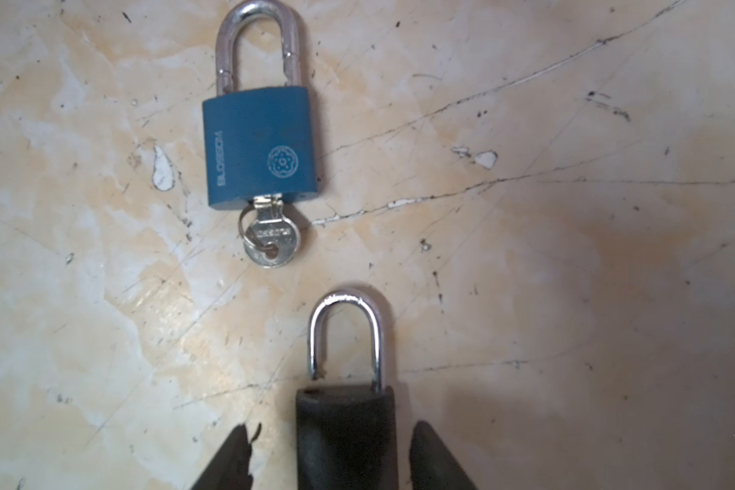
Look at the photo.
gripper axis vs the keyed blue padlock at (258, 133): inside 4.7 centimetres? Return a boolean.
false
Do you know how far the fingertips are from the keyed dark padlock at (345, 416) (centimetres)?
1.3
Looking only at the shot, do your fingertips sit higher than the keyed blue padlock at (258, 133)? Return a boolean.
false
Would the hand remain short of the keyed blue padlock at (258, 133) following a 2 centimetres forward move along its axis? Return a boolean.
true
